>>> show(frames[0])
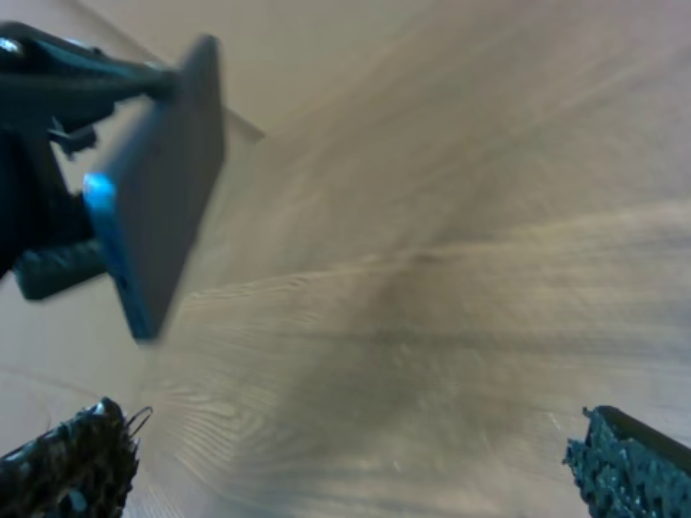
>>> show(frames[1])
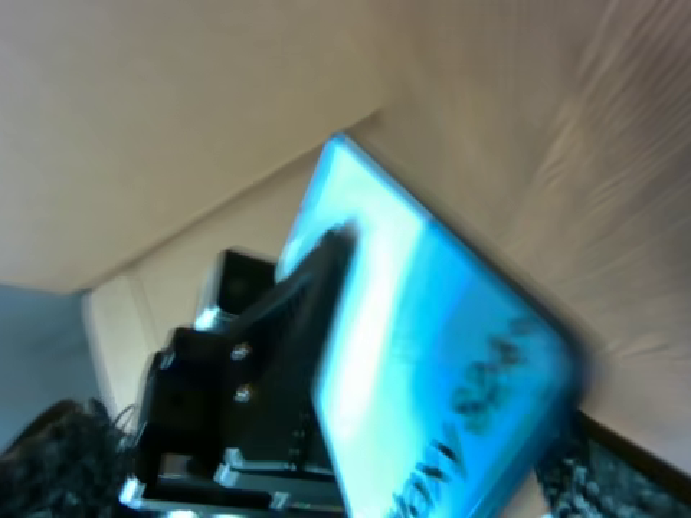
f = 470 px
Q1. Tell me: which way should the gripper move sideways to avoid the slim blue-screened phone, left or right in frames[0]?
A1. right

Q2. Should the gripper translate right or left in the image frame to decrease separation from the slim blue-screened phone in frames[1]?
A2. right

